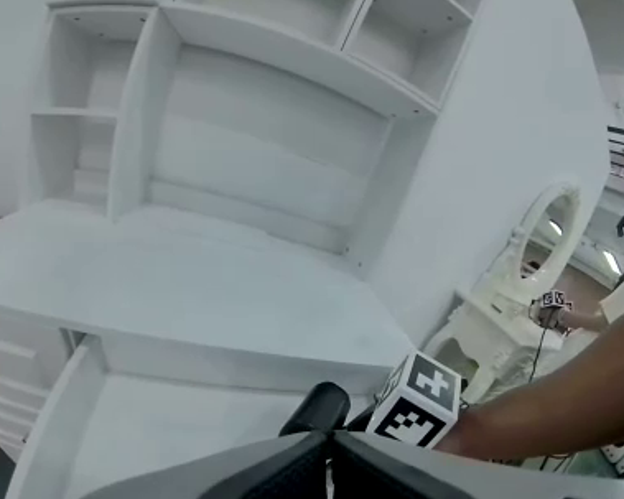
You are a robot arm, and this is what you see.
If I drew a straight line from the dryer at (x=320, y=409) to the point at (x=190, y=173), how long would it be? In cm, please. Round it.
76 centimeters
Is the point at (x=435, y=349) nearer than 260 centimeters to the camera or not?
yes
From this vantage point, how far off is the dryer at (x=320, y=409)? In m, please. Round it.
0.27 meters
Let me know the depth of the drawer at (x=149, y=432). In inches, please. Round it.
10 inches
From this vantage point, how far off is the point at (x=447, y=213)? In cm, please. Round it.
100 centimeters
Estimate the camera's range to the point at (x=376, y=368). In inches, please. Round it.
15 inches
